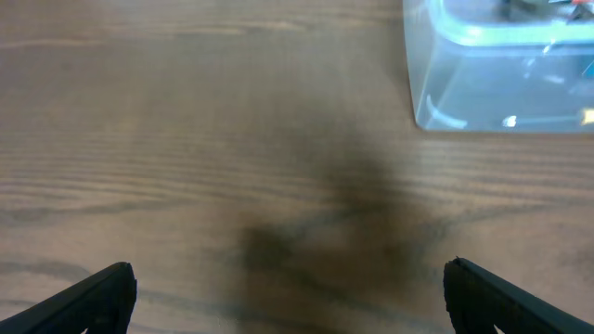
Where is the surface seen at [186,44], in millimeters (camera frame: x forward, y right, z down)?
(306, -116, -126)

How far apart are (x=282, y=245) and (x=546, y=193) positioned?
178 millimetres

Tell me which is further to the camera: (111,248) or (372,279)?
(111,248)

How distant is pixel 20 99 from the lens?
0.30 metres

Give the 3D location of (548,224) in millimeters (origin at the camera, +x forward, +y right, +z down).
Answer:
(188, 157, 36)

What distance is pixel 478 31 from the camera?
136mm

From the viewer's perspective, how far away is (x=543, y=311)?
0.204 ft

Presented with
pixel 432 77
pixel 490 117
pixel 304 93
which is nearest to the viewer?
pixel 432 77

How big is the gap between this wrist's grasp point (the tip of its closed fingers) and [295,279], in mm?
104

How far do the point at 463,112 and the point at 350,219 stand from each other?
0.10 meters

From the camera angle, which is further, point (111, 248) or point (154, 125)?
point (154, 125)

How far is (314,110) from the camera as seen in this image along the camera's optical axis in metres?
0.25

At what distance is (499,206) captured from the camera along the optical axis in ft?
0.65

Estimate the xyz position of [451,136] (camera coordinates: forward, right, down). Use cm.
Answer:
(22.3, 11.3, -2.3)

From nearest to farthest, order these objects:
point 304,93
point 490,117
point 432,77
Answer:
point 432,77
point 490,117
point 304,93

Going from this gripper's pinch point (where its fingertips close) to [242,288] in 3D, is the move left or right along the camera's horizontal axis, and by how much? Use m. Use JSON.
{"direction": "left", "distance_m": 0.035}

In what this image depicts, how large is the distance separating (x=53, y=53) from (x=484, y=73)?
411 mm

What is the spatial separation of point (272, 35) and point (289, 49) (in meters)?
0.03

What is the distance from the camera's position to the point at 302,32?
29.4cm

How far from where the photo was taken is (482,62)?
0.15 meters

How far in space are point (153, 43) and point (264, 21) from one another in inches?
4.69

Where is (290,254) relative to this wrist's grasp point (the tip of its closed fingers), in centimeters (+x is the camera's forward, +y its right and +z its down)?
(10.4, -0.5, 2.4)

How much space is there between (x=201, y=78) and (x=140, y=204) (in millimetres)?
127

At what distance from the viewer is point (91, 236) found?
223 millimetres

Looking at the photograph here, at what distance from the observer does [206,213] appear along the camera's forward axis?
22.0 cm

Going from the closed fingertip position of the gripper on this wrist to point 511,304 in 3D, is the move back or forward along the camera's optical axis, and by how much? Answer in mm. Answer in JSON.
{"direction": "back", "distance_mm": 28}

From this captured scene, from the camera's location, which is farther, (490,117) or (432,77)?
(490,117)
